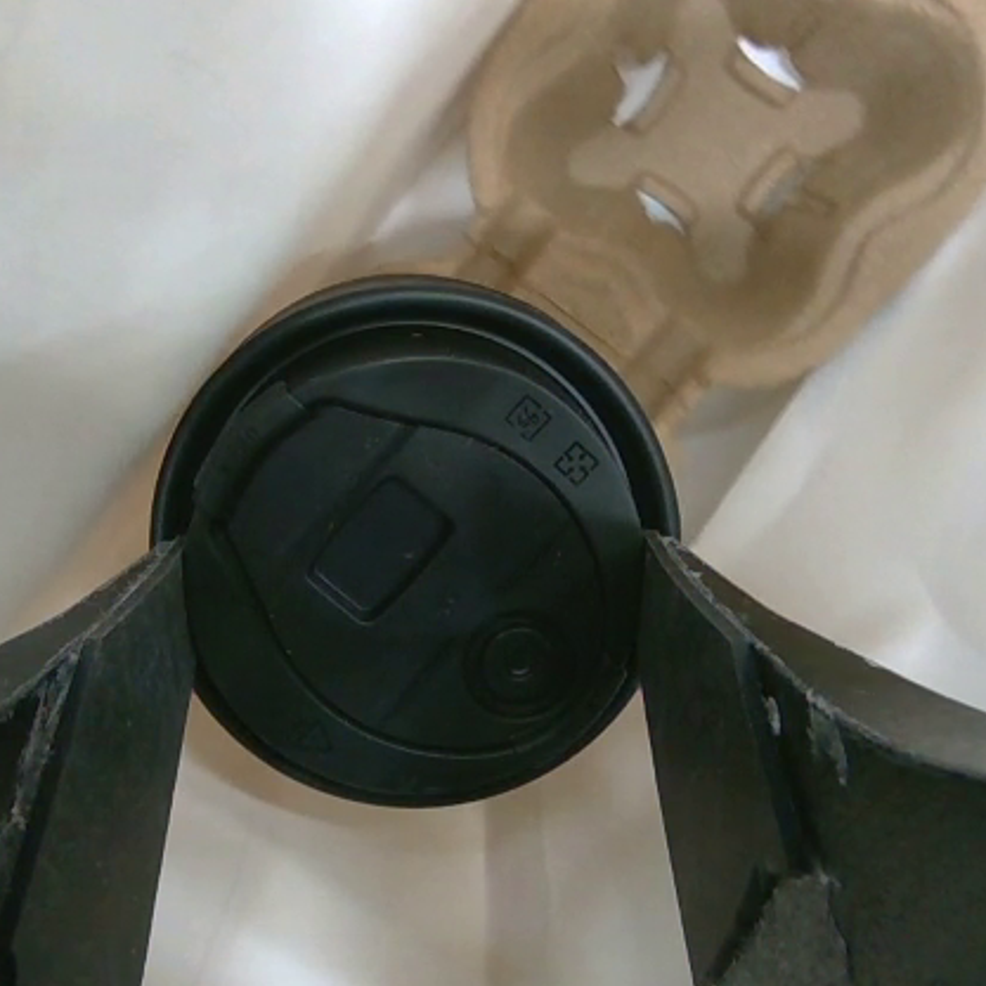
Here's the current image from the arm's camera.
Q1. Relative to the gripper, how far over to the left or right is the round black lid located at x=414, y=488? Answer in cm.
A1. left 0.1 cm

